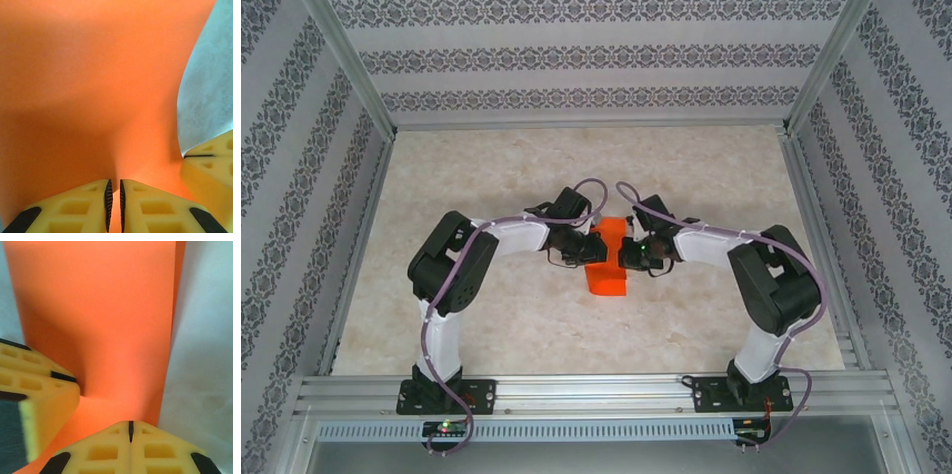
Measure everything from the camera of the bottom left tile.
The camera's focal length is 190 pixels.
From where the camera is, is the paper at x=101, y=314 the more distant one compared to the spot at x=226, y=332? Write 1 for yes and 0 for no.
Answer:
1
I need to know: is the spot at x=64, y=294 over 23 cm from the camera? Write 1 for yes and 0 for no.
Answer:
0
